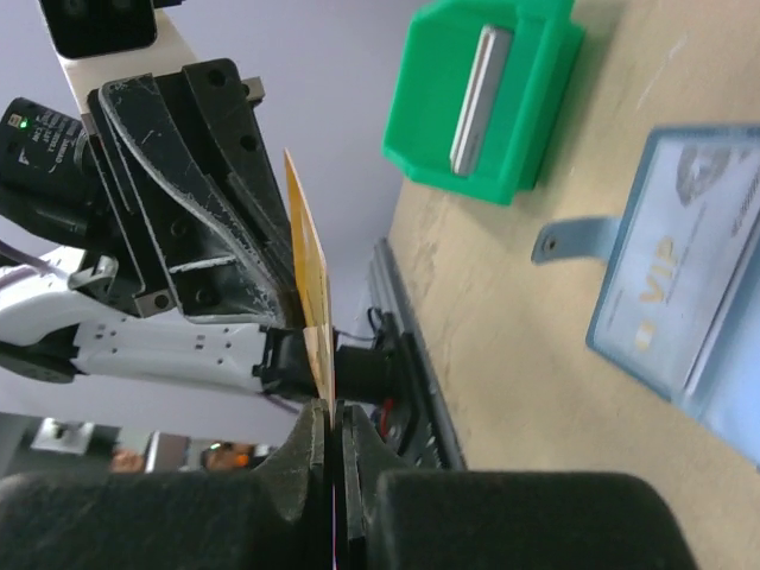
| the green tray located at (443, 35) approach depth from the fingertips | 33.8 cm |
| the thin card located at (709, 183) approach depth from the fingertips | 7.1 cm |
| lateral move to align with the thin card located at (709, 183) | right: 13.4 cm |
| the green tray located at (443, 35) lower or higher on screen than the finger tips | higher |
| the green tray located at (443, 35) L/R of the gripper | right |
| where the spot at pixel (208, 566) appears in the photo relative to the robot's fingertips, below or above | below |
